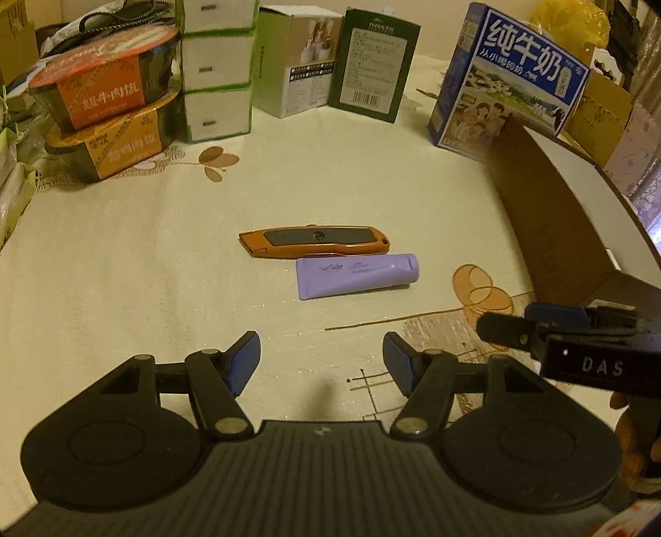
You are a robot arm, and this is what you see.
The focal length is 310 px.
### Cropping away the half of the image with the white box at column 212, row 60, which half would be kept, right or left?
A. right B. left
A

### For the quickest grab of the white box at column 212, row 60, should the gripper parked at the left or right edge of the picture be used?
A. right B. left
B

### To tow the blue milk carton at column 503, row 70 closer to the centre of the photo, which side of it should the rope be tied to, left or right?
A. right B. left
B

